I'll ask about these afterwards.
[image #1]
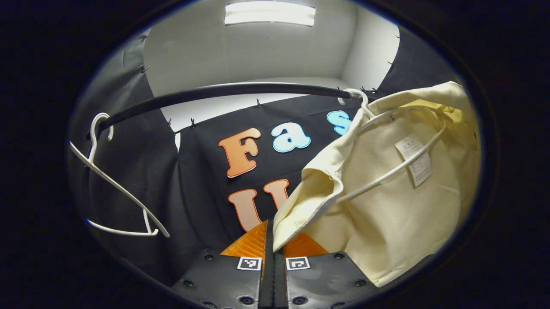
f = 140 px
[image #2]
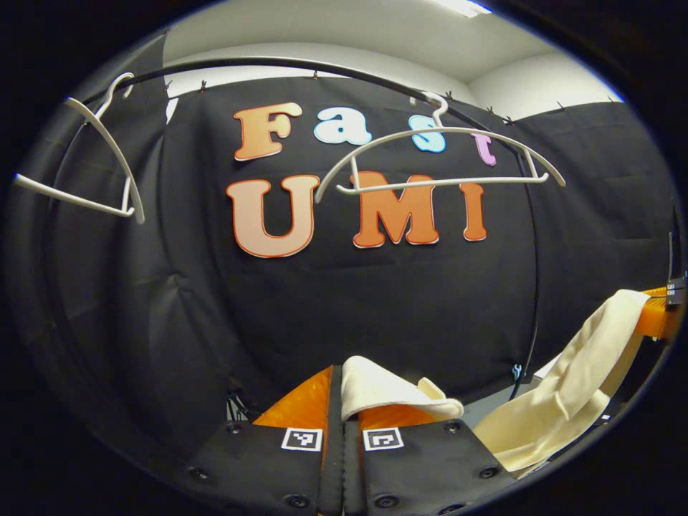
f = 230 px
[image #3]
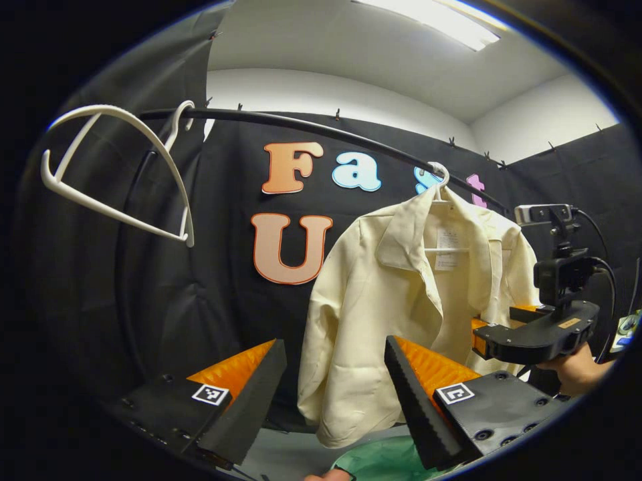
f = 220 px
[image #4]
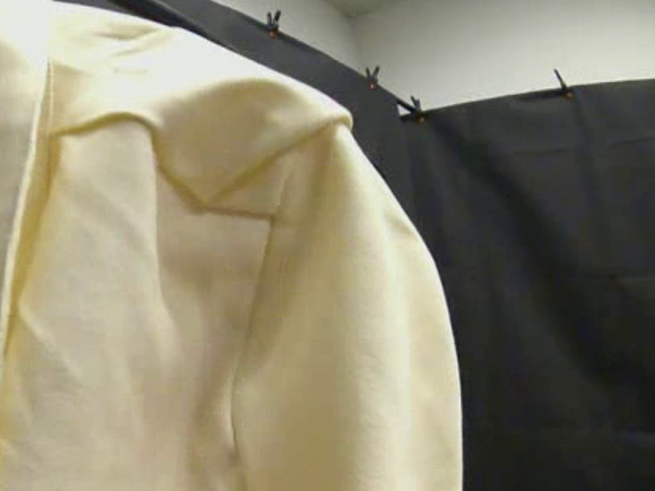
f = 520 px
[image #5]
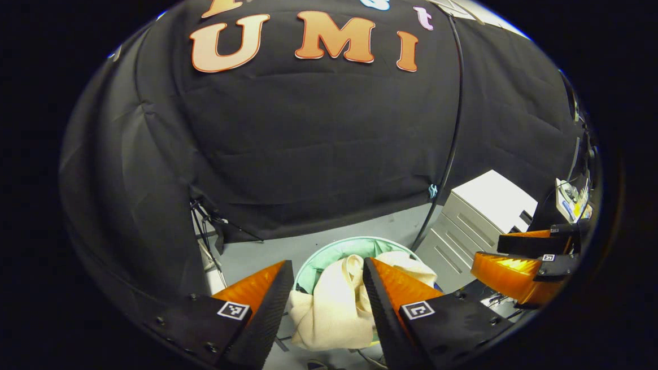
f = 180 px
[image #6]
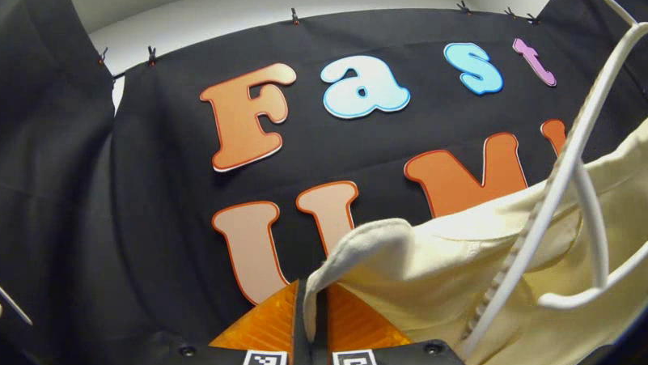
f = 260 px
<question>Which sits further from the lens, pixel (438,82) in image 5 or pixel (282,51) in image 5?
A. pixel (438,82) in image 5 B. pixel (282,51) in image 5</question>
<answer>A</answer>
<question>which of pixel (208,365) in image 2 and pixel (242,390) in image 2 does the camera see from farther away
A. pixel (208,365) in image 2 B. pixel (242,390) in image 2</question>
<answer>B</answer>
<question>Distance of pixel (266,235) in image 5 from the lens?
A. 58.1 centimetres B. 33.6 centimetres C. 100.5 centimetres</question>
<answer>C</answer>
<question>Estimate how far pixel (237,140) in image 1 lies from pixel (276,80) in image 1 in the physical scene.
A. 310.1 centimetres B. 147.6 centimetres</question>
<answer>B</answer>
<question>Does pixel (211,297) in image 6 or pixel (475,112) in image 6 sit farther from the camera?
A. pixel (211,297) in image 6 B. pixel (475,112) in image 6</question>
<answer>B</answer>
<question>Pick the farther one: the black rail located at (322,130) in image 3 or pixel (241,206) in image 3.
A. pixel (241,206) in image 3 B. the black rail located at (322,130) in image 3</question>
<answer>A</answer>
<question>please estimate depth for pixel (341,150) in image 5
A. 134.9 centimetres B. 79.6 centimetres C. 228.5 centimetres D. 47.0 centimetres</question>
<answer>B</answer>
